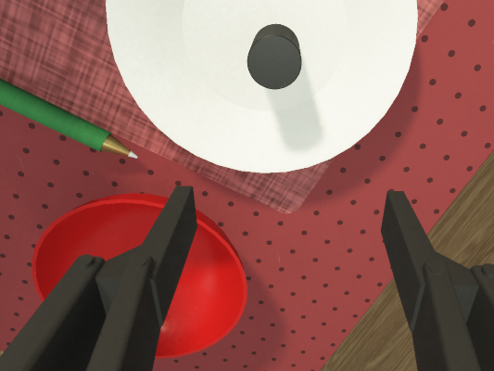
Prompt: How far in front of the end effector tip, along its axis, is the marker seen at x=59, y=120 (mm)? No need to be exact.
Response: 145 mm.

Prompt: How far in front of the end effector tip, along its axis, is the cylinder seen at x=274, y=57 (mm)? No need to be exact.
Response: 118 mm.

Prompt: How far in front of the end effector tip, along its axis, is the plate seen at x=214, y=19 (mm)? No need to be exact.
Response: 162 mm.

